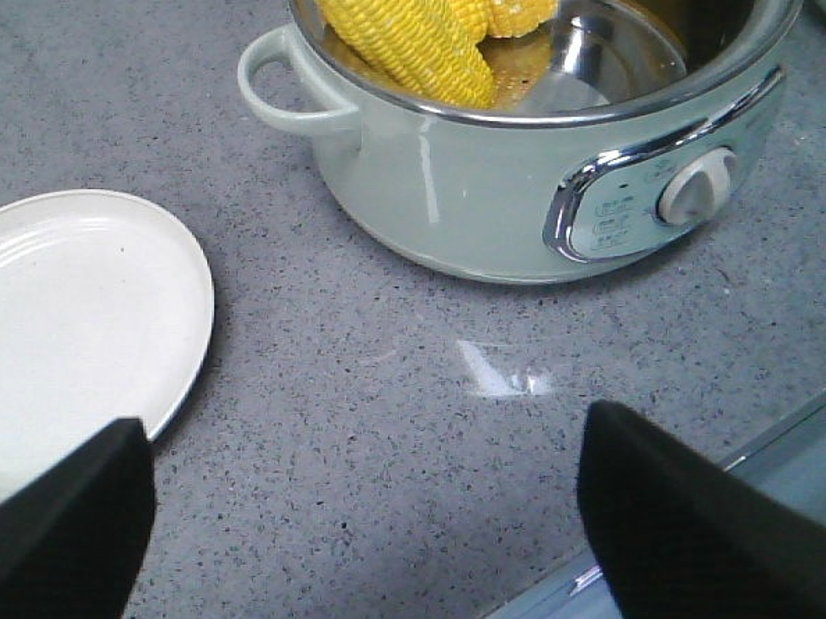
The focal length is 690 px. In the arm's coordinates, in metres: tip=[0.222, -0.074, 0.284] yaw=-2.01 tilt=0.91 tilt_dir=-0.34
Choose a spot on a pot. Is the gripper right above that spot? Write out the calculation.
Pot: at (562, 185)
Spot straight below the gripper: (410, 598)
Gap right in the picture ≈ 0.072 m
Gap up in the picture ≈ 0.145 m
Picture right, in the arm's axes = (cos(yaw), sin(yaw)) = (cos(-2.01), sin(-2.01)) = (-0.425, -0.905)
Picture up, in the arm's axes = (-sin(yaw), cos(yaw)) = (0.905, -0.425)
Move = gap right * picture right + gap up * picture up = 0.072 * (-0.425, -0.905) + 0.145 * (0.905, -0.425) = (0.101, -0.127) m
New position = tip + move = (0.222, -0.074) + (0.101, -0.127) = (0.323, -0.201) m
Length of the move = sqrt(0.101^2 + (-0.127)^2) = 0.162 m
Lined up (within 0.02 m)? 0.162 >= 0.02, so no
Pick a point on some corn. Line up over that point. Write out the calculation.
Corn: at (401, 25)
Spot straight below the gripper: (410, 598)
Gap right in the picture ≈ 0.008 m
Gap up in the picture ≈ 0.218 m
Picture right, in the arm's axes = (cos(yaw), sin(yaw)) = (cos(-2.01), sin(-2.01)) = (-0.425, -0.905)
Picture up, in the arm's axes = (-sin(yaw), cos(yaw)) = (0.905, -0.425)
Move = gap right * picture right + gap up * picture up = 0.008 * (-0.425, -0.905) + 0.218 * (0.905, -0.425) = (0.194, -0.100) m
New position = tip + move = (0.222, -0.074) + (0.194, -0.100) = (0.416, -0.174) m
Length of the move = sqrt(0.194^2 + (-0.100)^2) = 0.218 m
Lined up before moving (within 0.02 m)? 0.218 >= 0.02, so no
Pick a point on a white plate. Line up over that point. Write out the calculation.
White plate: at (77, 294)
Spot straight below the gripper: (410, 598)
Gap right in the picture ≈ -0.189 m
Gap up in the picture ≈ 0.164 m
Picture right, in the arm's axes = (cos(yaw), sin(yaw)) = (cos(-2.01), sin(-2.01)) = (-0.425, -0.905)
Picture up, in the arm's axes = (-sin(yaw), cos(yaw)) = (0.905, -0.425)
Move = gap right * picture right + gap up * picture up = -0.189 * (-0.425, -0.905) + 0.164 * (0.905, -0.425) = (0.229, 0.101) m
New position = tip + move = (0.222, -0.074) + (0.229, 0.101) = (0.451, 0.027) m
Length of the move = sqrt(0.229^2 + 0.101^2) = 0.250 m
Lined up before moving (within 0.02 m)? 0.250 >= 0.02, so no
